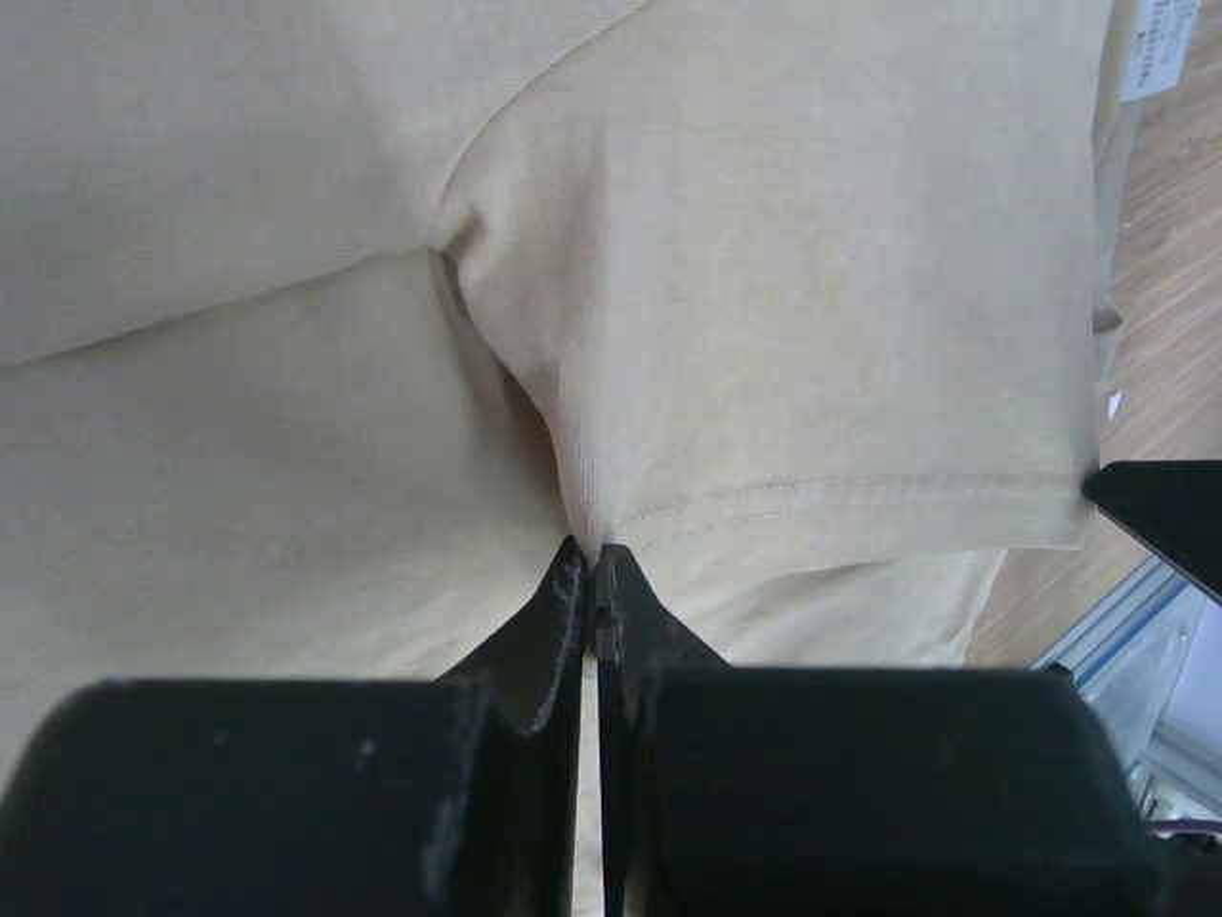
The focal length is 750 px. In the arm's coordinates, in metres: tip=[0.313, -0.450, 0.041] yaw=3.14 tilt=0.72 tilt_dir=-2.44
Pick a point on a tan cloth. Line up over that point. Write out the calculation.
Tan cloth: pixel (396, 291)
Spot straight below the gripper: (543, 512)
Gap right in the picture ≈ -0.028 m
Gap up in the picture ≈ 0.052 m
Picture right, in the arm's axes = (cos(yaw), sin(yaw)) = (cos(3.14), sin(3.14)) = (-1.000, 0.002)
Picture up, in the arm's axes = (-sin(yaw), cos(yaw)) = (-0.002, -1.000)
Move = gap right × picture right + gap up × picture up = -0.028 × (-1.000, 0.002) + 0.052 × (-0.002, -1.000) = (0.028, -0.052) m
Target = tip + move = (0.313, -0.450) + (0.028, -0.052) = (0.341, -0.502) m
Distance to move = √(0.028² + (-0.052)²) = 0.059 m
Already lined up (within 0.02 m)? 0.059 ≥ 0.02, so no
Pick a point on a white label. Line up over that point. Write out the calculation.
White label: pixel (1169, 56)
Spot straight below the gripper: (543, 512)
Gap right in the picture ≈ 0.216 m
Gap up in the picture ≈ 0.097 m
Picture right, in the arm's axes = (cos(yaw), sin(yaw)) = (cos(3.14), sin(3.14)) = (-1.000, 0.002)
Picture up, in the arm's axes = (-sin(yaw), cos(yaw)) = (-0.002, -1.000)
Move = gap right × picture right + gap up × picture up = 0.216 × (-1.000, 0.002) + 0.097 × (-0.002, -1.000) = (-0.216, -0.097) m
Target = tip + move = (0.313, -0.450) + (-0.216, -0.097) = (0.097, -0.547) m
Distance to move = √((-0.216)² + (-0.097)²) = 0.237 m
Already lined up (within 0.02 m)? 0.237 ≥ 0.02, so no
